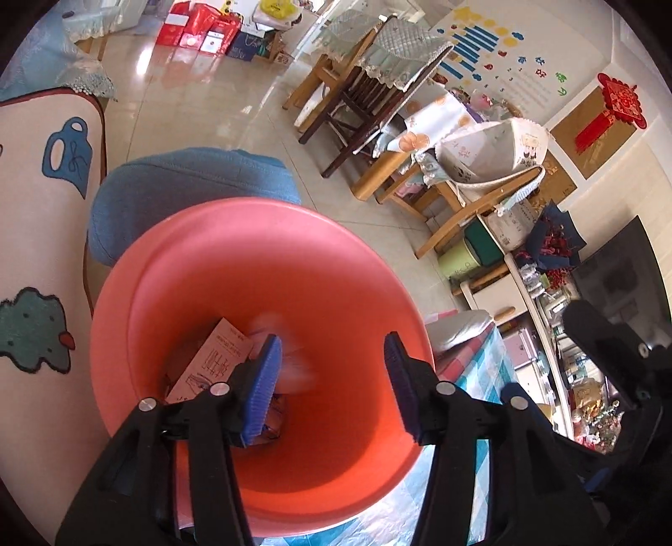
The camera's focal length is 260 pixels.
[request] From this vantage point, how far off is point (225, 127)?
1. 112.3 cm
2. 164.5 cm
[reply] 1
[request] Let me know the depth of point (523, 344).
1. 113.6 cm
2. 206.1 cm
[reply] 1
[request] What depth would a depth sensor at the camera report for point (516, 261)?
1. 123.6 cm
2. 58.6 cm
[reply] 1
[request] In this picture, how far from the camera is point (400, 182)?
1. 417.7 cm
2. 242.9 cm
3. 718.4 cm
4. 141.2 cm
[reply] 4
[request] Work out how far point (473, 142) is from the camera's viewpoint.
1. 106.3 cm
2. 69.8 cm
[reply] 1
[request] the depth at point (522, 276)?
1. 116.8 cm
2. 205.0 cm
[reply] 1
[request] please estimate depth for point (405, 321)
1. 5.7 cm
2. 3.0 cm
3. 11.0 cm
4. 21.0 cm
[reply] 4
